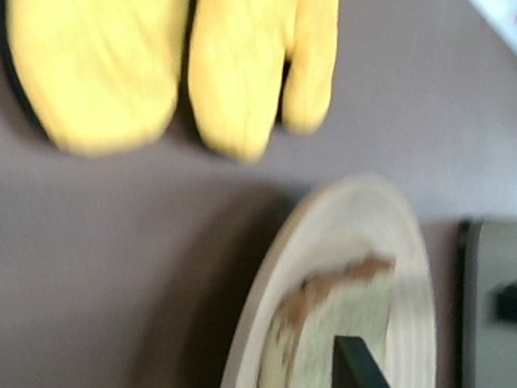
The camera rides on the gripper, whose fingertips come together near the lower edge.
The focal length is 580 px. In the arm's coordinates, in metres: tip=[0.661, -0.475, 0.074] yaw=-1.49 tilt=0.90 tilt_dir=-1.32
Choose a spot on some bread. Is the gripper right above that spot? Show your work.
Bread: pixel (347, 302)
Going straight down, the gripper lands at: (4, 328)
Error right in the image ≈ 0.207 m
Error up in the image ≈ -0.023 m, after correcting for the viewing angle (in raw pixels, the point is above the landing spot)
Image right, in the arm's axes = (cos(yaw), sin(yaw)) = (cos(-1.49), sin(-1.49)) = (0.081, -0.997)
Image up, in the arm's axes = (-sin(yaw), cos(yaw)) = (0.997, 0.081)
Move = error right × image right + error up × image up = 0.207 × (0.081, -0.997) + (-0.023) × (0.997, 0.081) = (-0.006, -0.208) m
Goal = tip + move = (0.661, -0.475) + (-0.006, -0.208) = (0.655, -0.683) m
Distance to move = √((-0.006)² + (-0.208)²) = 0.208 m
Lined up (within 0.02 m)? 0.208 ≥ 0.02, so no
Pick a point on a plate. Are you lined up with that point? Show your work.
Plate: pixel (353, 218)
Going straight down, the gripper lands at: (4, 328)
Error right in the image ≈ 0.246 m
Error up in the image ≈ 0.025 m
Image right, in the arm's axes = (cos(yaw), sin(yaw)) = (cos(-1.49), sin(-1.49)) = (0.081, -0.997)
Image up, in the arm's axes = (-sin(yaw), cos(yaw)) = (0.997, 0.081)
Move = error right × image right + error up × image up = 0.246 × (0.081, -0.997) + 0.025 × (0.997, 0.081) = (0.045, -0.243) m
Goal = tip + move = (0.661, -0.475) + (0.045, -0.243) = (0.706, -0.718) m
Distance to move = √(0.045² + (-0.243)²) = 0.247 m
Lined up (within 0.02 m)? 0.247 ≥ 0.02, so no
